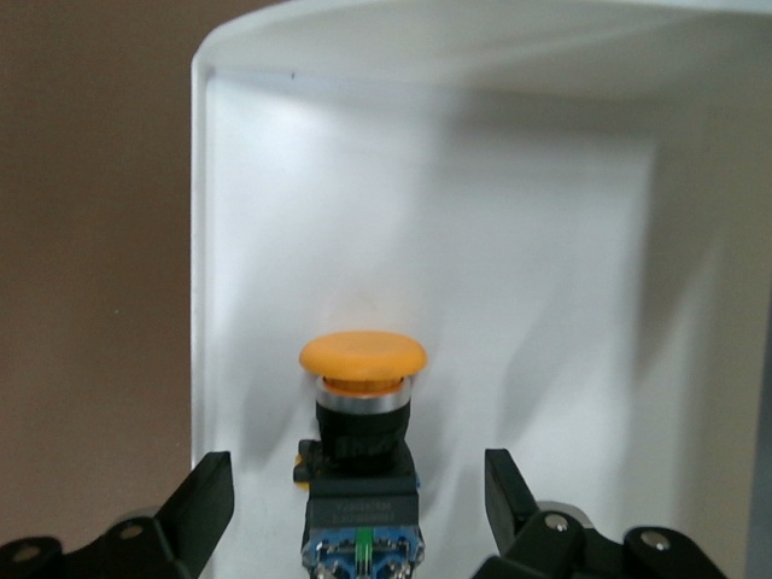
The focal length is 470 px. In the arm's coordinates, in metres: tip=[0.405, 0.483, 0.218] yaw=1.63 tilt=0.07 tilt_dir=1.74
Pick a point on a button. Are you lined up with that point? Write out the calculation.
Button: pixel (361, 452)
Where the gripper would land: (358, 461)
Gap right in the picture ~ 0.000 m
Gap up in the picture ~ 0.017 m
Picture right, in the arm's axes = (cos(yaw), sin(yaw)) = (cos(1.63), sin(1.63)) = (-0.059, 0.998)
Picture up, in the arm's axes = (-sin(yaw), cos(yaw)) = (-0.998, -0.059)
Move = gap right * picture right + gap up * picture up = 0.000 * (-0.059, 0.998) + 0.017 * (-0.998, -0.059) = (-0.017, -0.001) m
Goal = tip + move = (0.405, 0.483) + (-0.017, -0.001) = (0.388, 0.482) m
Distance to move = sqrt((-0.017)**2 + (-0.001)**2) = 0.017 m
Lined up (within 0.02 m)? 0.017 < 0.02, so yes
